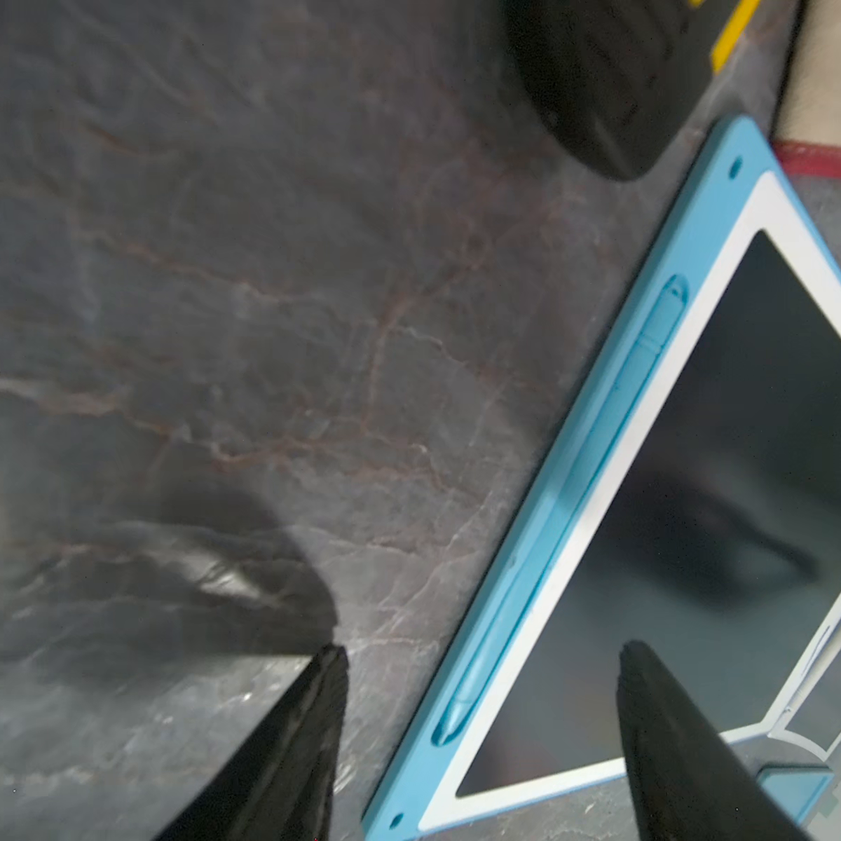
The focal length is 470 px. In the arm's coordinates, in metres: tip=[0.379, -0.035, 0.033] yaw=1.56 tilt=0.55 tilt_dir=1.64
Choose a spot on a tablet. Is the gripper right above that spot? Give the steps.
Tablet: pixel (743, 460)
Spot straight below the gripper: (436, 610)
Offset right in the picture ≈ 0.102 m
Offset up in the picture ≈ 0.011 m
Picture right, in the arm's axes = (cos(yaw), sin(yaw)) = (cos(1.56), sin(1.56)) = (0.011, 1.000)
Picture up, in the arm's axes = (-sin(yaw), cos(yaw)) = (-1.000, 0.011)
Move = offset right × picture right + offset up × picture up = 0.102 × (0.011, 1.000) + 0.011 × (-1.000, 0.011) = (-0.010, 0.102) m
New position = tip + move = (0.379, -0.035) + (-0.010, 0.102) = (0.369, 0.067) m
Length of the move = √((-0.010)² + 0.102²) = 0.102 m
Lined up (within 0.02 m)? 0.102 ≥ 0.02, so no
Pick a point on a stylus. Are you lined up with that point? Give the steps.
Stylus: pixel (636, 372)
Spot straight below the gripper: (436, 610)
Offset right in the picture ≈ 0.050 m
Offset up in the picture ≈ 0.048 m
Picture right, in the arm's axes = (cos(yaw), sin(yaw)) = (cos(1.56), sin(1.56)) = (0.011, 1.000)
Picture up, in the arm's axes = (-sin(yaw), cos(yaw)) = (-1.000, 0.011)
Move = offset right × picture right + offset up × picture up = 0.050 × (0.011, 1.000) + 0.048 × (-1.000, 0.011) = (-0.047, 0.051) m
New position = tip + move = (0.379, -0.035) + (-0.047, 0.051) = (0.332, 0.016) m
Length of the move = √((-0.047)² + 0.051²) = 0.069 m
Lined up (within 0.02 m)? 0.069 ≥ 0.02, so no
